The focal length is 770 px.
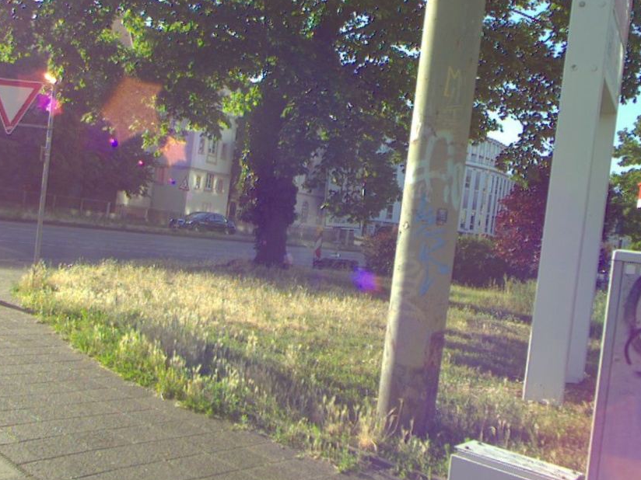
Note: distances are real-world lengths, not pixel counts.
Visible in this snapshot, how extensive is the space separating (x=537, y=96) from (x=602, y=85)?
271 inches

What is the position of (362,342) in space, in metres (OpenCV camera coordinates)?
(0.44, 1.05, 8.34)

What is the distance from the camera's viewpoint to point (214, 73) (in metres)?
11.2

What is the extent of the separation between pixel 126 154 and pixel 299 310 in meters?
46.2

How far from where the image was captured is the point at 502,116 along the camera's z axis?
12693 millimetres

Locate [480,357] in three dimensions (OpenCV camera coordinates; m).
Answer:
(1.68, 1.21, 8.44)

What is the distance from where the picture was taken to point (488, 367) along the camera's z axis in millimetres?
7828

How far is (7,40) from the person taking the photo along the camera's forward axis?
15.0 m

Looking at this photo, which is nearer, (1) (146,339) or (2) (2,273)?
(1) (146,339)

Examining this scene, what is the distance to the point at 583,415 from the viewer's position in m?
6.06

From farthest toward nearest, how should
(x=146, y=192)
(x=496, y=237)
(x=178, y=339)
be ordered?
(x=146, y=192) → (x=496, y=237) → (x=178, y=339)

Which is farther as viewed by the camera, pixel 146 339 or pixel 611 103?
pixel 611 103

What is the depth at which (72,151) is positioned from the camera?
161ft

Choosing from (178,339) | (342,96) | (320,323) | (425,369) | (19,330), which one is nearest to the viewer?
(425,369)

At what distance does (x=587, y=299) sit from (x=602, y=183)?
1116 millimetres

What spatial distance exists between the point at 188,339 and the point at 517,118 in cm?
812

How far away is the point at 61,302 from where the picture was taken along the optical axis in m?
8.63

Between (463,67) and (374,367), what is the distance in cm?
286

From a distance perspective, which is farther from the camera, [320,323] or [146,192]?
[146,192]

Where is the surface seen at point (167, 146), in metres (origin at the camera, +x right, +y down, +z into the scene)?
(-3.05, -1.79, 14.97)

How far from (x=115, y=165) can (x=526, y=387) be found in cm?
4888

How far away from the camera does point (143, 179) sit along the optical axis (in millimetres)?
58050

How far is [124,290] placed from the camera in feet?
32.1
